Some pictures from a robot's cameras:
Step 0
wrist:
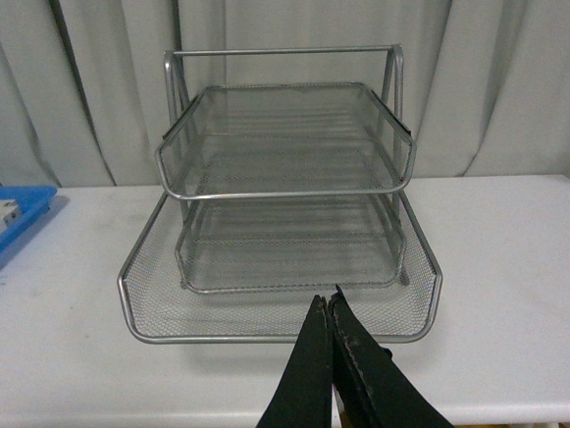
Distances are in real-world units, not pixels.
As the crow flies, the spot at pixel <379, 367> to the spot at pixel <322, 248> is 50 cm.
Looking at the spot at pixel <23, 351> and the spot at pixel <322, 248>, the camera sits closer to the spot at pixel <23, 351>.
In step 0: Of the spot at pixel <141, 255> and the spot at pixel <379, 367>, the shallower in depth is the spot at pixel <379, 367>.
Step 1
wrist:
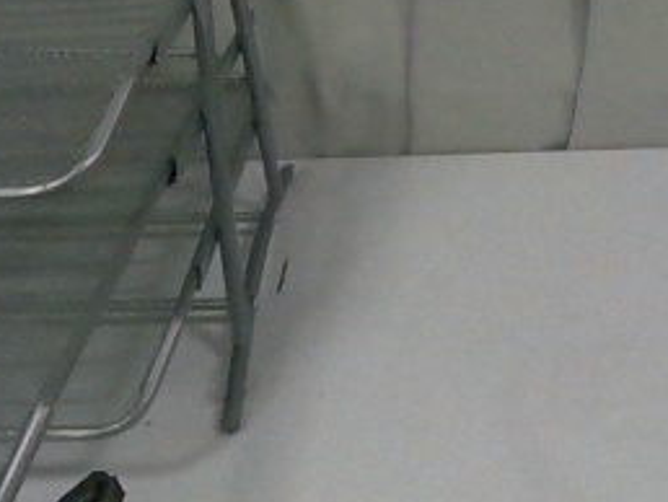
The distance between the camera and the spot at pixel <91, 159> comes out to 40 cm.
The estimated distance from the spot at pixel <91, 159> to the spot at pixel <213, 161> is 12 cm.
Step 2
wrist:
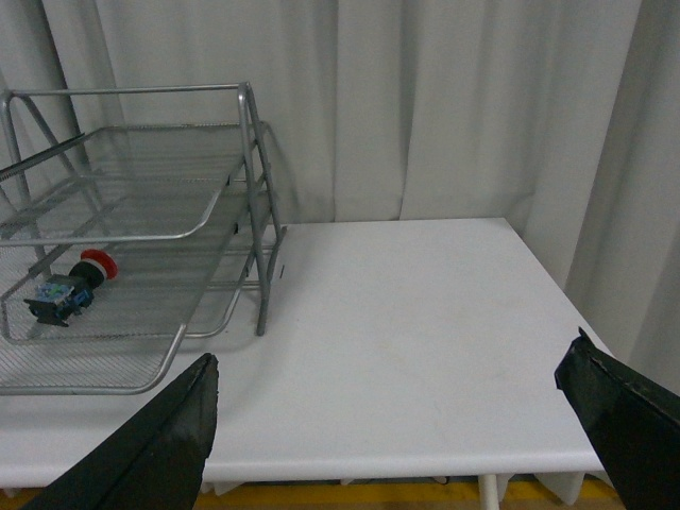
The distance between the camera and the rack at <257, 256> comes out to 52 cm.
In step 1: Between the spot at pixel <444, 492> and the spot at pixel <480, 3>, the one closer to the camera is the spot at pixel <444, 492>.
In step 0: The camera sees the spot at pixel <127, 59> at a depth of 62 cm.
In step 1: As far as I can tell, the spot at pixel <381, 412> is 51 cm from the camera.
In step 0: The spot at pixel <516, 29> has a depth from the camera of 60 cm.
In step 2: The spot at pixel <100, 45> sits 59 cm from the camera.
